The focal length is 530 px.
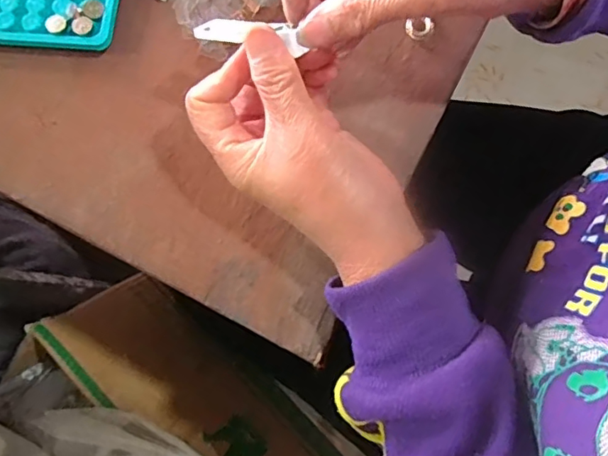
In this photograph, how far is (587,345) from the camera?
245 millimetres

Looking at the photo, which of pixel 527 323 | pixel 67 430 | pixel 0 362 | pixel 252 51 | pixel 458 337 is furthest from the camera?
pixel 0 362

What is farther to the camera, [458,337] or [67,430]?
[67,430]

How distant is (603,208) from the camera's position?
28.9 centimetres

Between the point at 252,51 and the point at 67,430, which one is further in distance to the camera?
the point at 67,430

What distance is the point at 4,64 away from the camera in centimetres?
32.4

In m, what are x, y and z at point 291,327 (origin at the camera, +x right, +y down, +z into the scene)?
(-0.006, 0.052, 0.290)

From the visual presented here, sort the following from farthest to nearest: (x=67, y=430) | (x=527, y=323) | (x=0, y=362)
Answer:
(x=0, y=362) → (x=67, y=430) → (x=527, y=323)

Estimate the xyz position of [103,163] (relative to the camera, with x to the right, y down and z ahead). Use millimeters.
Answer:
(-113, -37, 308)

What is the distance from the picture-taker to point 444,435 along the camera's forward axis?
0.239m

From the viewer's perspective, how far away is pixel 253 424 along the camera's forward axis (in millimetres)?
593

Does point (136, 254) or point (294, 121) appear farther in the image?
point (136, 254)

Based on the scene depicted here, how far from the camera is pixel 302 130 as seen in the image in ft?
0.766

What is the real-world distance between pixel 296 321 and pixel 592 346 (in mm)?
143

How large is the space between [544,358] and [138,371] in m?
0.415

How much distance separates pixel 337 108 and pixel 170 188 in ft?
0.348

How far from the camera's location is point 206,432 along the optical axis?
1.789ft

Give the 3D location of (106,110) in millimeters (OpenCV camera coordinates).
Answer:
(-114, -69, 313)

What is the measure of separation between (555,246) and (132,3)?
29.7cm

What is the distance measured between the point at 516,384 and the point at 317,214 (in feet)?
0.398

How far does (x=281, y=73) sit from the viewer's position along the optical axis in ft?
0.762

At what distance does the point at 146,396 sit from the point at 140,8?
0.372 metres

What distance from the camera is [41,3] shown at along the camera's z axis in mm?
318
